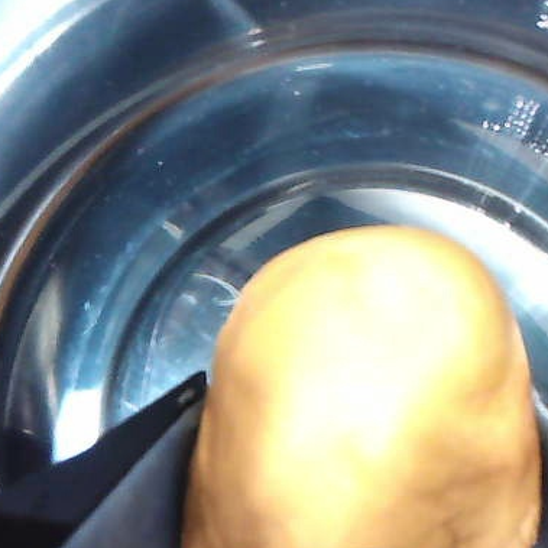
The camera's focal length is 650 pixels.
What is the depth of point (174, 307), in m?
0.168
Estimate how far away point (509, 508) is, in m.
0.097
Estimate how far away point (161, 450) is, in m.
0.102
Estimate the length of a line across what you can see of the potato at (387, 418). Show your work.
Physical size ≈ 5.3 cm
Edges: (200, 418), (535, 418)
Size in the image = 535 − 200 = 335 px
